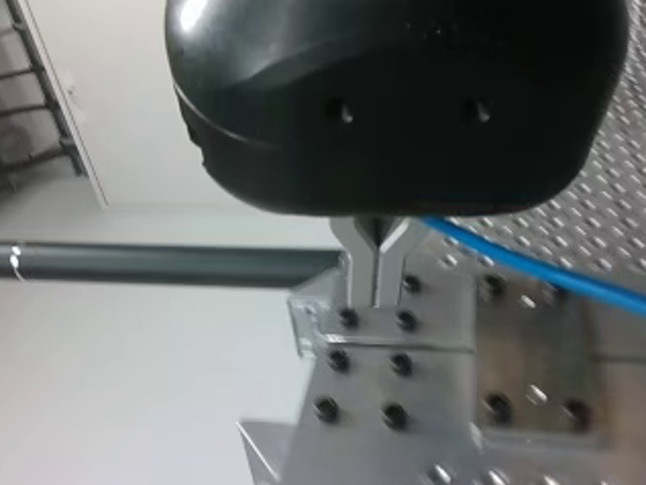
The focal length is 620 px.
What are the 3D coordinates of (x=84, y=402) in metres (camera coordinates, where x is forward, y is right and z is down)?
(1.258, -0.484, 0.326)

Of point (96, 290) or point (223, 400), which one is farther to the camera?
point (96, 290)

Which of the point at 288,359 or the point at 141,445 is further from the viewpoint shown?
the point at 288,359

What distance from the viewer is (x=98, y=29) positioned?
1.522m

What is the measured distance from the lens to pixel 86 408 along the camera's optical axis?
124.4 cm

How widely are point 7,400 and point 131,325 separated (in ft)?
0.957

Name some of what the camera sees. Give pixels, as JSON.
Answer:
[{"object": "blue cable", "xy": [583, 288]}]

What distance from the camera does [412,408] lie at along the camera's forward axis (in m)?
0.268

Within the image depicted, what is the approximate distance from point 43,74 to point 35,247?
1.591 m

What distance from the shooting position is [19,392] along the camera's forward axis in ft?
4.286

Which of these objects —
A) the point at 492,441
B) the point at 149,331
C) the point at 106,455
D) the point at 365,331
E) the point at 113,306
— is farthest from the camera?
the point at 113,306

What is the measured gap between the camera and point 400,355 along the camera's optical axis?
0.958 feet

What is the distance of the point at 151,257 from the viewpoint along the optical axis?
44.3 cm

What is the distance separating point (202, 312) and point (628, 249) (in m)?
1.194

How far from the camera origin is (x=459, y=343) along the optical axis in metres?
0.295

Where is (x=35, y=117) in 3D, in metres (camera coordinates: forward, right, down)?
(1.954, -0.892, -0.389)

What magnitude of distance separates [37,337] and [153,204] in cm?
52.2

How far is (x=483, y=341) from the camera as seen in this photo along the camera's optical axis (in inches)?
11.38
